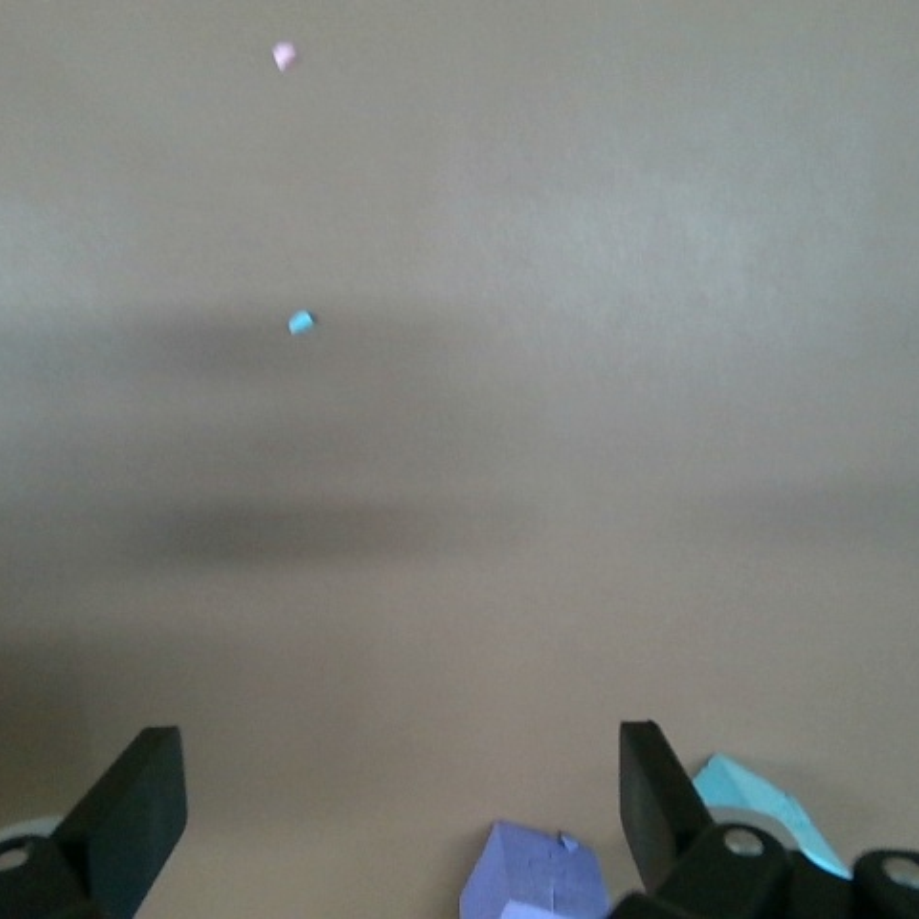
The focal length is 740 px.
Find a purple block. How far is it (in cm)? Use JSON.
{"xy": [531, 875], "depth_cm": 39.2}
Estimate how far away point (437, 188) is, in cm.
35.0
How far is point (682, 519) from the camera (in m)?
0.387
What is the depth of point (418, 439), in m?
0.376
